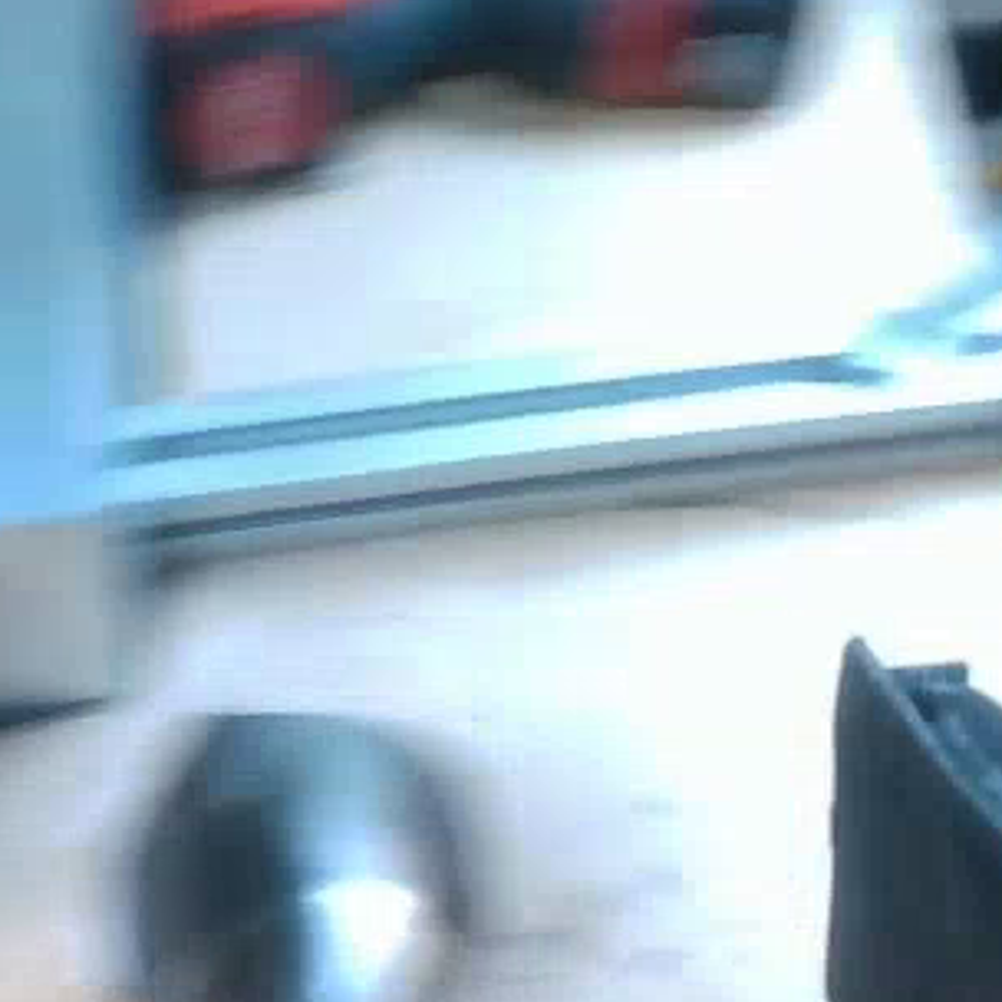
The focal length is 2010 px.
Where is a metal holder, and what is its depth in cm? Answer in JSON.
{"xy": [281, 901], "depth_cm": 35.0}
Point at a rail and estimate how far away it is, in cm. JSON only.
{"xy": [644, 407], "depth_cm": 48.9}
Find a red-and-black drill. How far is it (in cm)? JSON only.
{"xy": [463, 11], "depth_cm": 56.6}
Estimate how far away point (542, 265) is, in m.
0.55
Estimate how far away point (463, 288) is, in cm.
54.4
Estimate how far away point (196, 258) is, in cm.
55.8
